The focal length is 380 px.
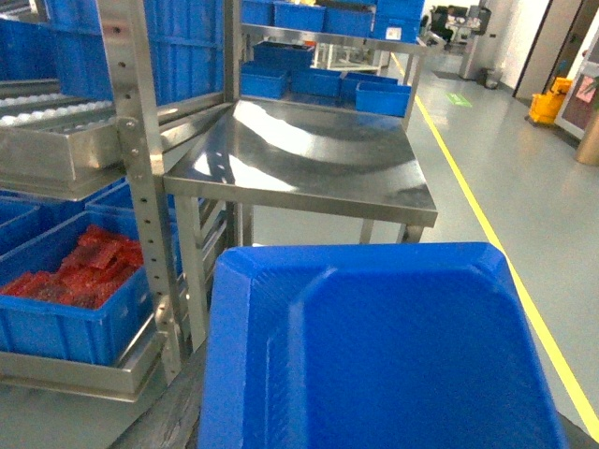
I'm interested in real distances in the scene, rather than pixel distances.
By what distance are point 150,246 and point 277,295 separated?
31.30 inches

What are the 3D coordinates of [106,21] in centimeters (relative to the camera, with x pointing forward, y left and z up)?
(56.5, 30.4, 31.9)

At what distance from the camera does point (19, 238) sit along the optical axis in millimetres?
1138

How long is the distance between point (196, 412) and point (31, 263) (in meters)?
1.181

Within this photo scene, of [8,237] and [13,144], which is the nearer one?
[13,144]

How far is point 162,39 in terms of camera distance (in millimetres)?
909

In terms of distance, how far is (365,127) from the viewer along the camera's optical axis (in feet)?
3.794

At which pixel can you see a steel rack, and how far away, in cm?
(141, 186), 71.5 cm

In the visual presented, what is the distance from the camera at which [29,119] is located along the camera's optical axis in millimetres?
746

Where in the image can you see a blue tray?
(374, 347)

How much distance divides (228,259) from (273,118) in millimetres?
1124

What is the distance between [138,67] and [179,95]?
43.9 centimetres

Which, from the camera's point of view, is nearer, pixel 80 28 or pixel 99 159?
pixel 99 159

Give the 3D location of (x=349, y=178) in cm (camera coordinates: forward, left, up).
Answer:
(83.1, -9.0, 12.2)

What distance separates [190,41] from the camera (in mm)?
1010

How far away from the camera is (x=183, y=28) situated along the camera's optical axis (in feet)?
3.232

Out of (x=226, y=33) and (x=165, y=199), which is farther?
(x=226, y=33)

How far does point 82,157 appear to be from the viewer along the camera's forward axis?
1.889ft

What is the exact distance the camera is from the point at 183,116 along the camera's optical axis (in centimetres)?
97.3
